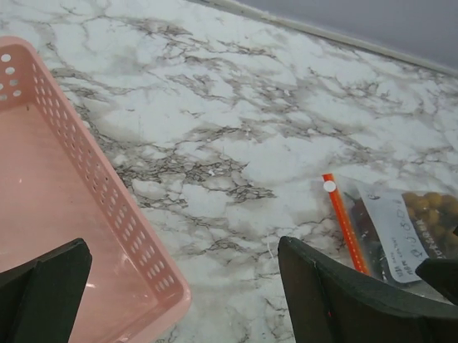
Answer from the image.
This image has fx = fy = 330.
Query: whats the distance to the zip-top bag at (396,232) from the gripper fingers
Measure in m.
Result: The fingertips are 0.345 metres from the zip-top bag at (396,232).
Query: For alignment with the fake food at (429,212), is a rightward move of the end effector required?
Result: yes
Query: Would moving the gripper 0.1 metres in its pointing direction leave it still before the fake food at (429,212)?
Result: yes
